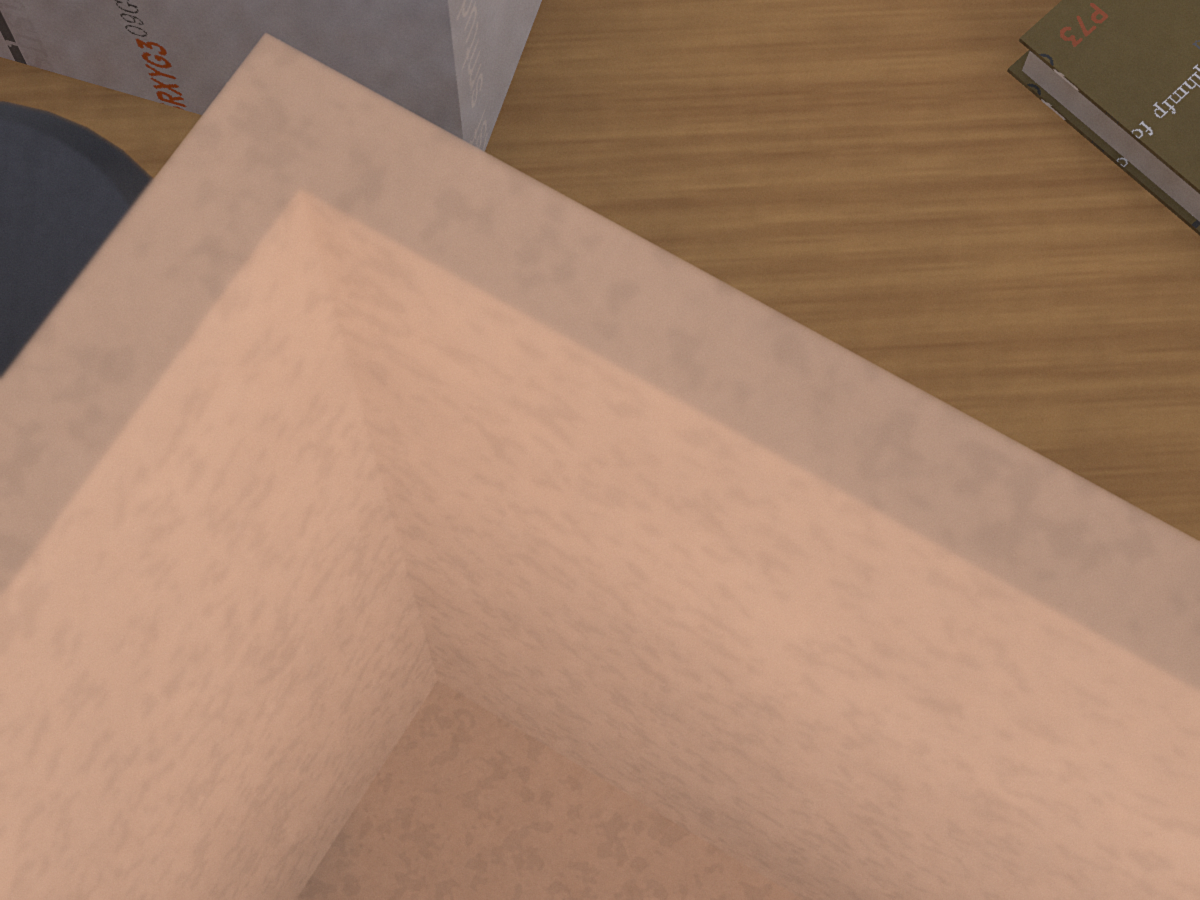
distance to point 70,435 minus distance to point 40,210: -47mm.
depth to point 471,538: 229mm.
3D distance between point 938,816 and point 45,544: 110mm.
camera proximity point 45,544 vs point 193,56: Point 45,544.
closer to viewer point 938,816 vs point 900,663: Point 900,663.
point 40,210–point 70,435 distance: 54mm.
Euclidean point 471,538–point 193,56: 142mm.
